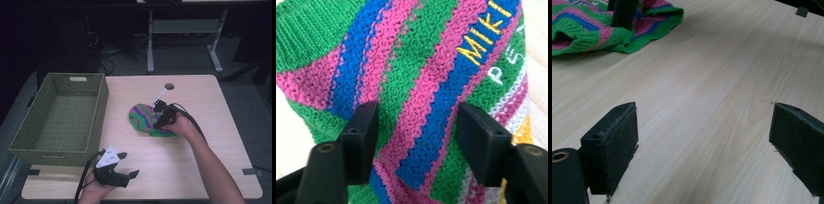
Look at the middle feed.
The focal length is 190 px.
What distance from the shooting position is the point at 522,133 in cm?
9.7

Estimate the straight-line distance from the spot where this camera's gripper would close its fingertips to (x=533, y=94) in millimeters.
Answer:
74

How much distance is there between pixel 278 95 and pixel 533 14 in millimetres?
170

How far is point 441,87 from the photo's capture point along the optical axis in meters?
0.096

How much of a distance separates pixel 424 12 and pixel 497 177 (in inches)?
3.26

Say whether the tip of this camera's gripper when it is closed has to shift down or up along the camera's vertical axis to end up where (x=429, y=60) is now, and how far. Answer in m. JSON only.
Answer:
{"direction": "up", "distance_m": 0.028}

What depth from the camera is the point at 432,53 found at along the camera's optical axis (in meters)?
0.096

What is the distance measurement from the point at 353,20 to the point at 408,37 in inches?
1.19

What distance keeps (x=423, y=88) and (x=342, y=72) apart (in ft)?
0.139

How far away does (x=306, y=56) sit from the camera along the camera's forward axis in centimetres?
9.2

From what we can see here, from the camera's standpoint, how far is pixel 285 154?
4.31 inches

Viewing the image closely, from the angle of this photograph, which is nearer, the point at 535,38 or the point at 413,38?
the point at 413,38

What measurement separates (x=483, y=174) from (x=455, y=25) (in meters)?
0.072

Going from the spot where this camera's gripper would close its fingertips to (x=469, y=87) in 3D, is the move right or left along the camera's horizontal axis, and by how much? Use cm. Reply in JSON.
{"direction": "right", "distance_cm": 2.8}

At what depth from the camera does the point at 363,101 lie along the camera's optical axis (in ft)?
0.307

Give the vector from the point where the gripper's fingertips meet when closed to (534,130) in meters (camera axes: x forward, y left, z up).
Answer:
(0.003, -0.073, -0.011)

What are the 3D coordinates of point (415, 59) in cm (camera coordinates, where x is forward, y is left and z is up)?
(9.6, -0.2, 2.2)

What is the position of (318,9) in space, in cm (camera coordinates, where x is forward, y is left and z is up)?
(9.4, 5.0, 4.9)

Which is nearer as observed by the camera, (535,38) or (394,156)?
(394,156)

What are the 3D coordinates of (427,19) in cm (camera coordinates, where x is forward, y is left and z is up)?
(9.6, -0.7, 4.3)

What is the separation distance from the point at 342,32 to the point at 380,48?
2.2 cm

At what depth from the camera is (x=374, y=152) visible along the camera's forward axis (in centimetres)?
8.3

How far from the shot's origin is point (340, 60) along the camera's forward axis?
0.306 feet

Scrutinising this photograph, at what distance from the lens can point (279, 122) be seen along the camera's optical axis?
110 millimetres
